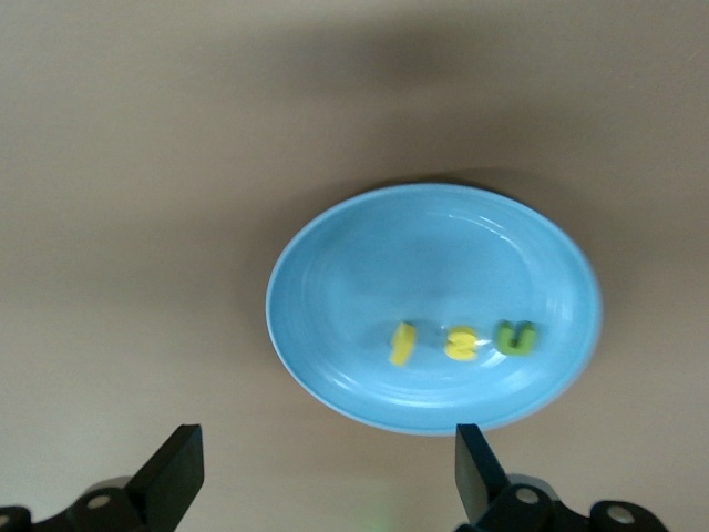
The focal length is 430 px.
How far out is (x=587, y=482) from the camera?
1.218 ft

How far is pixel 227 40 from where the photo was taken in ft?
0.672

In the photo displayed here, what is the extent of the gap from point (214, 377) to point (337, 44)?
259 millimetres

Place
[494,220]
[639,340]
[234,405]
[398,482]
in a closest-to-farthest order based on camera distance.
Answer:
[494,220]
[639,340]
[234,405]
[398,482]

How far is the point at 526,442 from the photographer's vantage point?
0.349 metres

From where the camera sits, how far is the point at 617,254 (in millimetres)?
247

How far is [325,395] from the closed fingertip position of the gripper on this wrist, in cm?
14.5

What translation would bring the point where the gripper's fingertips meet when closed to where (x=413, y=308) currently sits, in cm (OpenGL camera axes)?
(4.6, 3.8, -11.3)

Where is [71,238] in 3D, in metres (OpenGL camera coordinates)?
(-0.188, 0.021, -0.280)

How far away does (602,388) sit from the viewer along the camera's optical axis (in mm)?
307

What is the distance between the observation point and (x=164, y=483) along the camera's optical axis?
120 mm

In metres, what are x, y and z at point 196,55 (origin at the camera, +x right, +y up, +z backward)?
(-0.080, 0.106, -0.210)

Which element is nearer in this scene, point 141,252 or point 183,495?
point 183,495

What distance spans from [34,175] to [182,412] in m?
0.219

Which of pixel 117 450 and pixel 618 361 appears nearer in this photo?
pixel 618 361

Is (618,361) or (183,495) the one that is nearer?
(183,495)

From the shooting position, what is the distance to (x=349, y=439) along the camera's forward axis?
37.0 centimetres

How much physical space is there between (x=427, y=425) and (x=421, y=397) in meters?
0.021

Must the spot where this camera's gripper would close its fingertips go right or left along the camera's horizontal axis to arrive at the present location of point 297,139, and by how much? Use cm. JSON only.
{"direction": "left", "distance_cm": 2.2}

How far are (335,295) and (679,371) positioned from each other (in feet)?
0.793

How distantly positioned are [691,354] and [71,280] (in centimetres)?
42.7

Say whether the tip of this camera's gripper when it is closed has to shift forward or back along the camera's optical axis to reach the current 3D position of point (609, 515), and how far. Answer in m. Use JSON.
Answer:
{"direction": "back", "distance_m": 0.069}

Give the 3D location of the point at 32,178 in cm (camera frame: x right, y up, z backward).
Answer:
(-19.7, 5.6, -25.8)

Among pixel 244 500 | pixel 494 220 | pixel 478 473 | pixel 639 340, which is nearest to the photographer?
pixel 478 473

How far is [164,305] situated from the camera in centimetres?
30.4

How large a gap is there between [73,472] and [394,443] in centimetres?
34.9

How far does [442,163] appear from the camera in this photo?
22.7 cm
